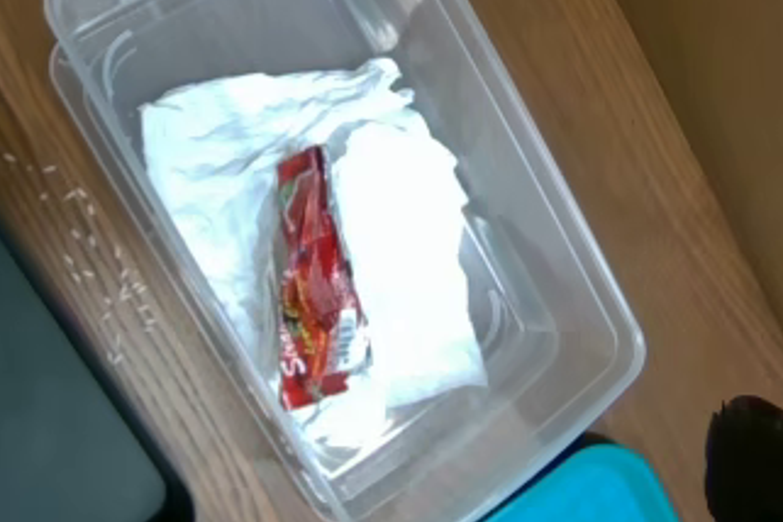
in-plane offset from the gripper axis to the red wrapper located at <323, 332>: 0.6 centimetres to the left / 19.3 centimetres down
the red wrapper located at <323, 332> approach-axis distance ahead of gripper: 25.5 centimetres
